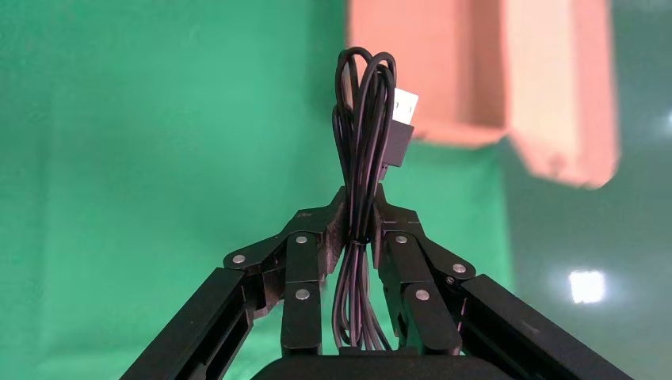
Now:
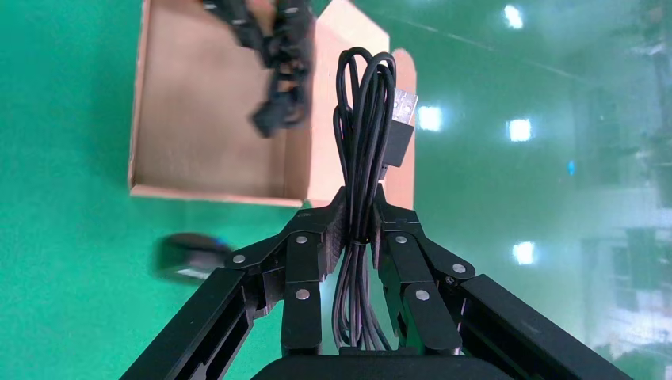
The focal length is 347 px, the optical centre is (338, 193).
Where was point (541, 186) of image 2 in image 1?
out of view
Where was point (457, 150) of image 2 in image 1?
[655, 82]
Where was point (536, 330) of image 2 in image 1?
on the gripper
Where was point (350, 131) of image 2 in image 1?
on the gripper
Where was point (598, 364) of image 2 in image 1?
on the gripper
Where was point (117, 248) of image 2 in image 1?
[323, 173]
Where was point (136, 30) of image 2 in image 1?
out of view
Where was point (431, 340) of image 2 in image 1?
on the gripper
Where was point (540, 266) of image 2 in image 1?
out of view
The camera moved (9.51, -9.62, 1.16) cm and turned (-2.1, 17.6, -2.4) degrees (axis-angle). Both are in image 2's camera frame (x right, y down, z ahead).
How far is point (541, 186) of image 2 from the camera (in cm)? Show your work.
Match in image 1: out of view, so can't triangulate
Depth ≈ 77.1 cm
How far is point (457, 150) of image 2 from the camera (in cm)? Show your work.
Match in image 1: (655, 82)
Lens distortion: small
With the camera's turn undone = (655, 82) rotated by (2.1, -17.6, 2.4) degrees = (504, 99)
Disparity in y = 99 - 150 = -51 px
Pixels from centre = 99 - 193 = -94 px
Depth = (focal length · move down - pixels from centre · move ahead) / disparity = (347 · (-9.62) - (-94) · 1.16) / (-51) = (-3338.14 - (-109.04)) / (-51) = -3229.1 / (-51) = 63.3 cm
